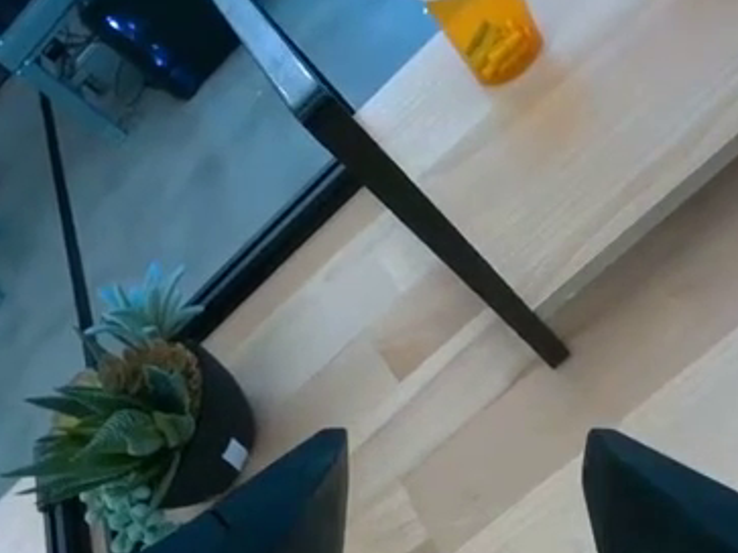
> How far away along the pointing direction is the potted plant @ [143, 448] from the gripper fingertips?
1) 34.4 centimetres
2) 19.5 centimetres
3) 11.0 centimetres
2)
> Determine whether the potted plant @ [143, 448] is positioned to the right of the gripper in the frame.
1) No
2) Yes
1)
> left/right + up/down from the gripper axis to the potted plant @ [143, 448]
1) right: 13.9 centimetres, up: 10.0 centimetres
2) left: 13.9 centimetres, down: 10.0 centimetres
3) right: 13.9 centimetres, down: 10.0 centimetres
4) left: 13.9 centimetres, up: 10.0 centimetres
2)
